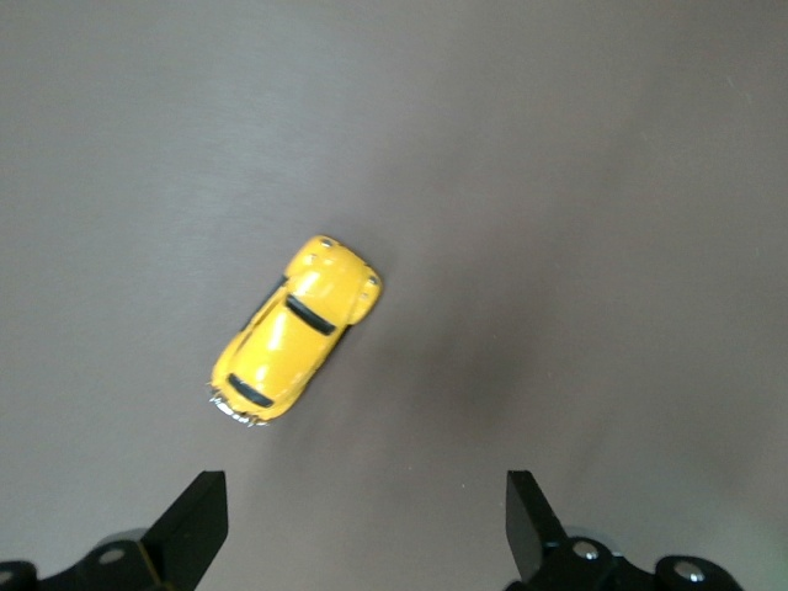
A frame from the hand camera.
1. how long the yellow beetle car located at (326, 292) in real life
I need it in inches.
4.2
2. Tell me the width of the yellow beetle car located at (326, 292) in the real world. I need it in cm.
4.3
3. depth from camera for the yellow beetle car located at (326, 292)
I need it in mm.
239
